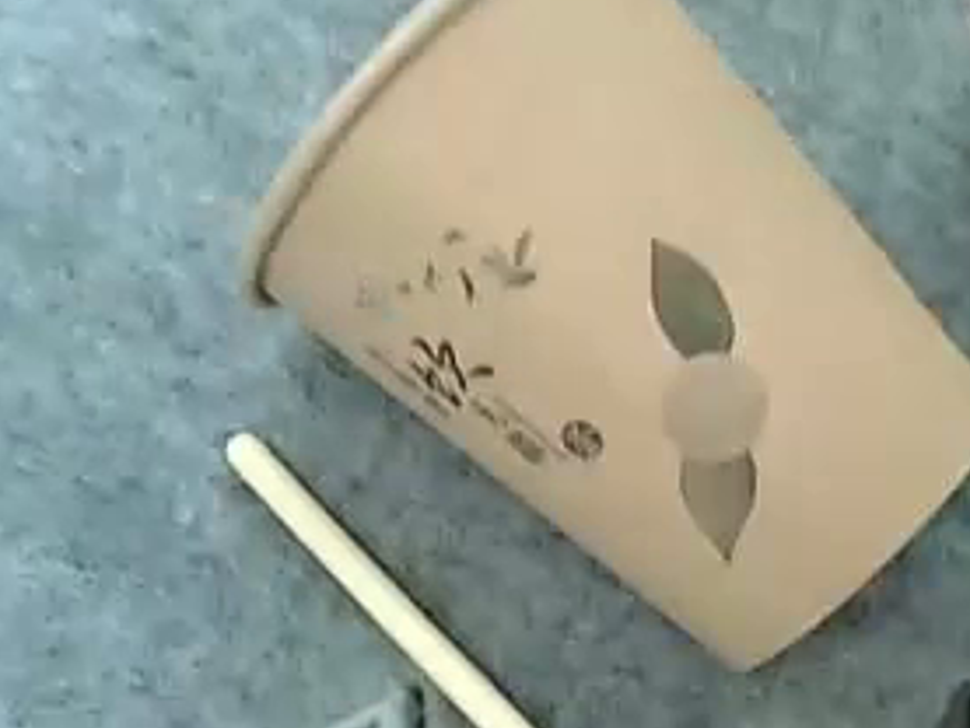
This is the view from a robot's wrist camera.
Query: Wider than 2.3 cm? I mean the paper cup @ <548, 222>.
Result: Yes
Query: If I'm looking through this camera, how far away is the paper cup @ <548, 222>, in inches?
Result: The paper cup @ <548, 222> lies at roughly 7.0 in from the camera.
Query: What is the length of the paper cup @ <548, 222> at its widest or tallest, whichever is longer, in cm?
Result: The span of the paper cup @ <548, 222> along its longest direction is 8.1 cm.
